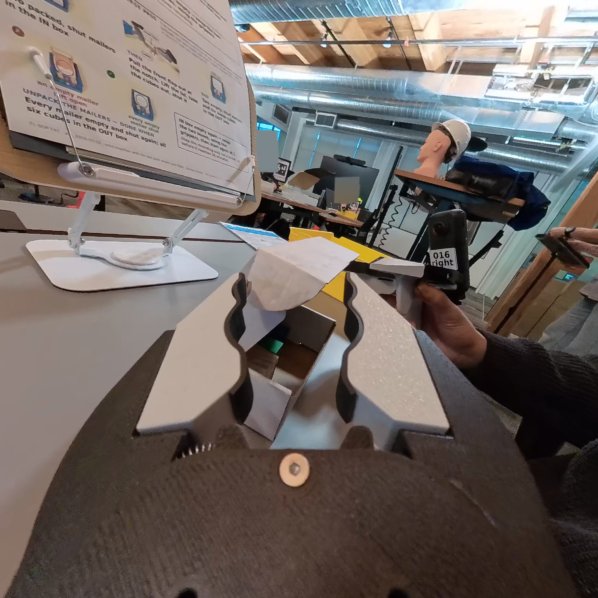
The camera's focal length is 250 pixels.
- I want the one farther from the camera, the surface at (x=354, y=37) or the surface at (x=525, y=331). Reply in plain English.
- From the camera's viewpoint, the farther of the surface at (x=354, y=37) and the surface at (x=525, y=331) is the surface at (x=354, y=37).
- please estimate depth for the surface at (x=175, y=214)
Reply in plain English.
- From where the picture was taken, the surface at (x=175, y=214) is about 12.4 feet away.
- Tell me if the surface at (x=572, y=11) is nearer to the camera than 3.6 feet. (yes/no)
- no
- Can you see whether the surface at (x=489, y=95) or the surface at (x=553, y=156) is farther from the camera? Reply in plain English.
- Of the surface at (x=489, y=95) and the surface at (x=553, y=156), the more remote from the camera is the surface at (x=553, y=156).
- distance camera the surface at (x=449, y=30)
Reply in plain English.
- The camera's distance to the surface at (x=449, y=30) comes out to 11.3 feet.
